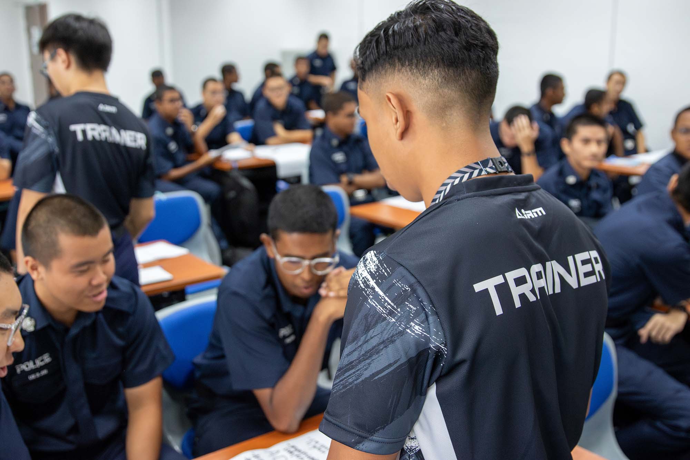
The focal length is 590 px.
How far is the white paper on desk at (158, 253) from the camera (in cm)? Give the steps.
Edge pixels: (136, 259), (187, 248)
Actual span ≈ 26.2 cm
Span in pixels = √((187 - 136)² + (259 - 248)²) = 52 px
Distance from the camera = focal length × actual span / span in pixels = 590 × 26.2 / 52 = 297.3 cm
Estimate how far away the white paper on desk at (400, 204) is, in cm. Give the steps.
Edge pixels: (381, 200), (425, 209)
Actual span ≈ 30.4 cm
Span in pixels = √((425 - 381)² + (209 - 200)²) = 45 px
Distance from the camera = focal length × actual span / span in pixels = 590 × 30.4 / 45 = 398.6 cm
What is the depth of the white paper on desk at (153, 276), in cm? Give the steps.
Edge pixels: (139, 281), (172, 275)
Actual span ≈ 15.1 cm
Span in pixels = √((172 - 139)² + (281 - 275)²) = 34 px
Distance from the camera = focal length × actual span / span in pixels = 590 × 15.1 / 34 = 262.0 cm
